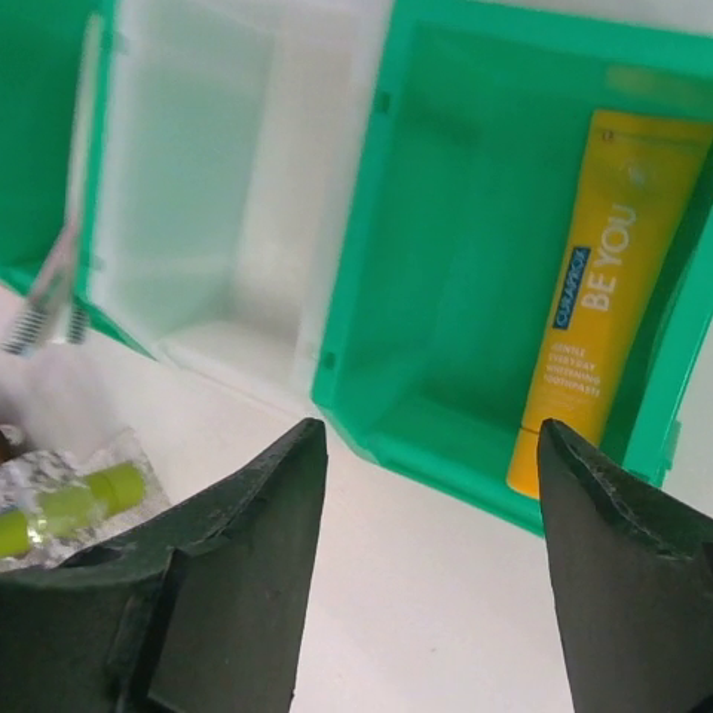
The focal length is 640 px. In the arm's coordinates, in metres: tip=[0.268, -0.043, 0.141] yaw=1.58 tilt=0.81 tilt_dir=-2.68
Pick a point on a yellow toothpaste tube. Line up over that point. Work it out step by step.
Yellow toothpaste tube: pixel (645, 152)
Going straight down, the gripper lands at: (541, 361)
Error right in the picture: about 0.028 m
Error up in the picture: about 0.076 m
Picture right, in the arm's axes = (cos(yaw), sin(yaw)) = (cos(1.58), sin(1.58)) = (-0.009, 1.000)
Picture up, in the arm's axes = (-sin(yaw), cos(yaw)) = (-1.000, -0.009)
Move = error right * picture right + error up * picture up = 0.028 * (-0.009, 1.000) + 0.076 * (-1.000, -0.009) = (-0.076, 0.027) m
New position = tip + move = (0.268, -0.043) + (-0.076, 0.027) = (0.192, -0.016) m
Distance to move = sqrt((-0.076)^2 + 0.027^2) = 0.081 m
Lined up before the move (within 0.02 m)? 0.081 >= 0.02, so no
